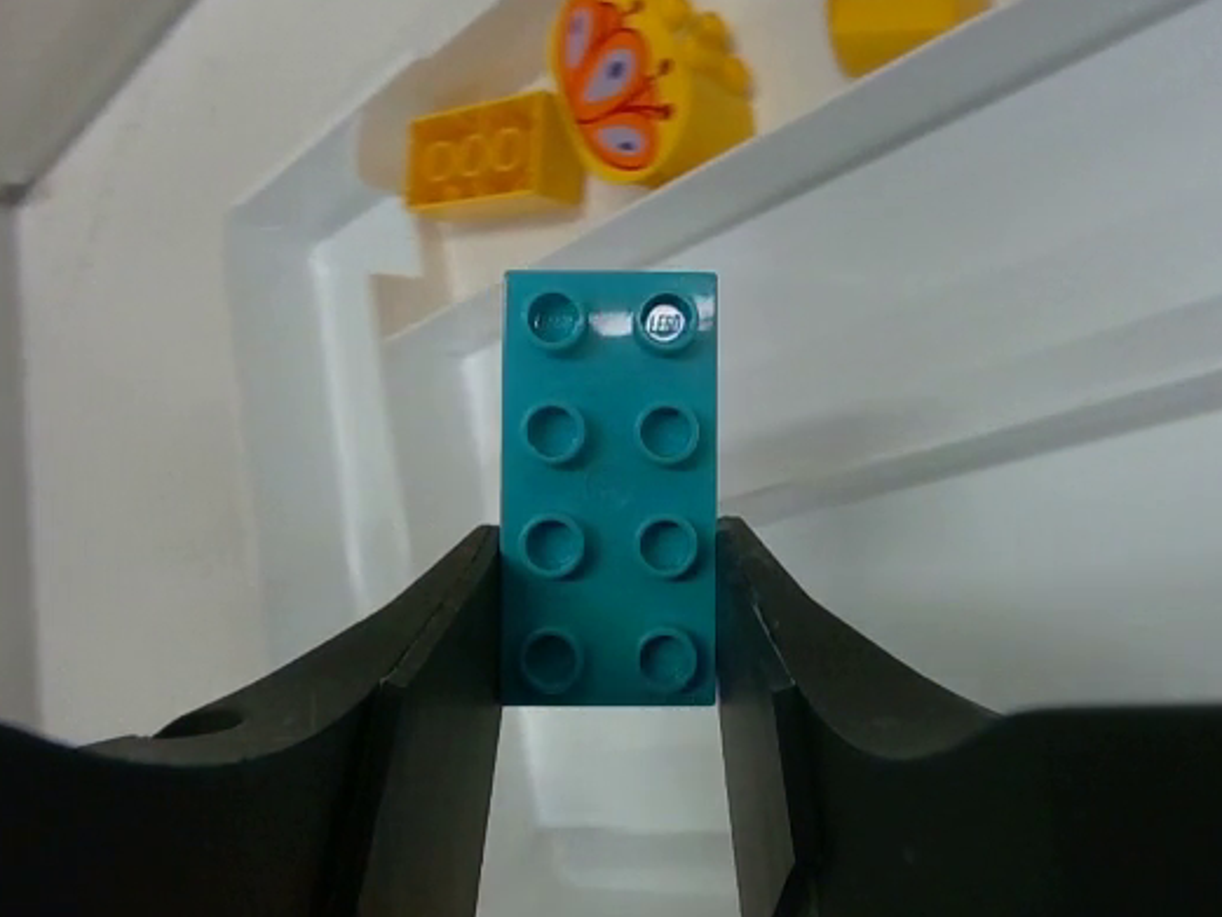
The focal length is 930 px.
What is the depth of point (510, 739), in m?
0.295
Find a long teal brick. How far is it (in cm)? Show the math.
Position in the image: (608, 486)
Opposite edges: (608, 273), (608, 707)
Span in the image = 707 − 273 = 434 px
True span ≈ 6.2 cm
Depth = focal length × true span / span in the image = 930 × 6.2 / 434 = 13.3 cm
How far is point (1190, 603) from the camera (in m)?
0.184
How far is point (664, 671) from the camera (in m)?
0.131
